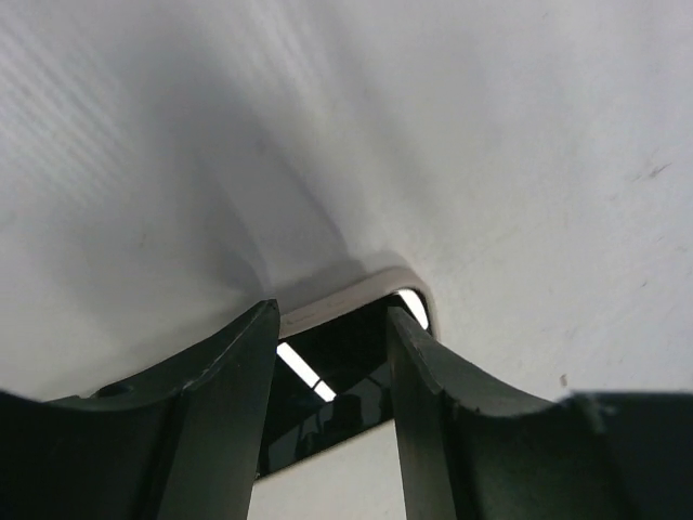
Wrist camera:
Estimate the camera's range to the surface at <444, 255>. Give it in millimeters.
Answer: 173 millimeters
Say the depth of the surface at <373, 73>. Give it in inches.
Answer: 5.1 inches
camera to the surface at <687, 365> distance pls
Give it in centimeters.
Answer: 28.2 centimeters
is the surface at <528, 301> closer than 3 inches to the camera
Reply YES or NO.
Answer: NO
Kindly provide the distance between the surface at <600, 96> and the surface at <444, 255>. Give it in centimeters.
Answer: 8.3 centimeters
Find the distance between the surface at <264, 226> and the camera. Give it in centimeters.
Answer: 14.3 centimeters
